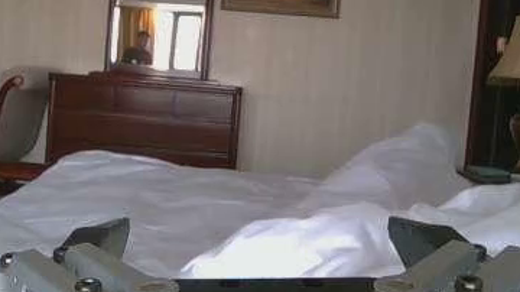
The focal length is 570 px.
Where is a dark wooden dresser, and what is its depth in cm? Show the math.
Location: (179, 120)
Edge pixels: (47, 115), (239, 123)
Apparent size = √((239 − 47)² + (123 − 115)²) = 192 px
Real size ≈ 110.5 cm
Depth = focal length × real size ÷ apparent size = 570 × 110.5 ÷ 192 = 328.0 cm
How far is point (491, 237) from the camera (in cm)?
43.2
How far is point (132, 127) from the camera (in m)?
3.266
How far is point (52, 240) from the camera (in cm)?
97.3
